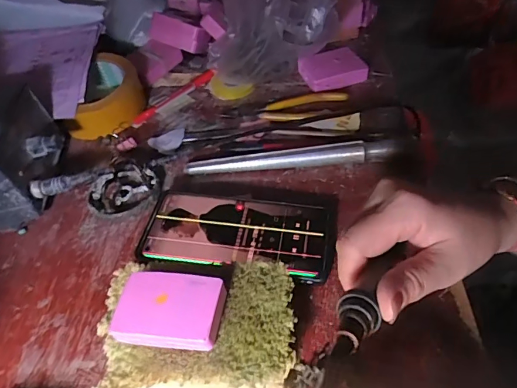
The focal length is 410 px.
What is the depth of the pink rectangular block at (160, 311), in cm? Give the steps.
Edge pixels: (114, 311), (223, 311)
Actual size ~ 7.4 cm
Size in the image = 223 - 114 = 109 px
Distance = focal length * actual size / size in the image = 410 * 7.4 / 109 = 27.8 cm
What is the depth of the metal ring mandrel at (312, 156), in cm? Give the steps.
Edge pixels: (185, 166), (406, 149)
Actual size ~ 23.4 cm
Size in the image = sqrt((406 - 185)**2 + (166 - 149)**2) = 222 px
Distance = focal length * actual size / size in the image = 410 * 23.4 / 222 = 43.2 cm
